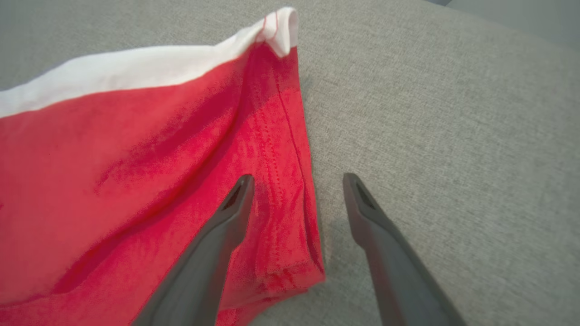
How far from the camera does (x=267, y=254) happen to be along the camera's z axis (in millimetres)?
113

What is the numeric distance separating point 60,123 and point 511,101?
0.27 metres

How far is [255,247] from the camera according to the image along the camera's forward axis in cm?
11.4

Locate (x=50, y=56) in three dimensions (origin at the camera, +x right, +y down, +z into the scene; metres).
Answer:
(-0.231, -0.103, 0.201)

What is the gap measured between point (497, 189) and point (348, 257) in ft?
0.28

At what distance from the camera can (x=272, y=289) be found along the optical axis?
0.11 m

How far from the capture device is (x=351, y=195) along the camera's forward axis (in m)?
0.09

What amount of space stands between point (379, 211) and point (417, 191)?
0.05 m

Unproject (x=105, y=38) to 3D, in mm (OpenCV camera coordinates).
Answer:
(-167, -112, 193)

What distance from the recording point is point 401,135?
127 mm

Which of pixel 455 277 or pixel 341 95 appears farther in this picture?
pixel 341 95

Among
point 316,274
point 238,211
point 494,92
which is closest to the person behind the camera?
point 238,211

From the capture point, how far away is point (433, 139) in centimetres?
12.4

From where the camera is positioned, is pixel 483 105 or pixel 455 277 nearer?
pixel 455 277

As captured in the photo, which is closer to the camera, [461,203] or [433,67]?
[461,203]

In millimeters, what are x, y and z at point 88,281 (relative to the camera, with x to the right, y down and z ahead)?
(-111, 65, 117)

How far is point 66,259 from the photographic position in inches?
4.47

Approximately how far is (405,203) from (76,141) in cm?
18.5

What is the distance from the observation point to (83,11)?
0.709ft

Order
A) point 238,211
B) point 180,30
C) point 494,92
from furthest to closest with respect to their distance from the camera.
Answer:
point 180,30 → point 494,92 → point 238,211

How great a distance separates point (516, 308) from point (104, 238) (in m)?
0.20

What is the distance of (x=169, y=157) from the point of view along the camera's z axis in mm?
123

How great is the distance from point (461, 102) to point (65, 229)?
0.786 feet
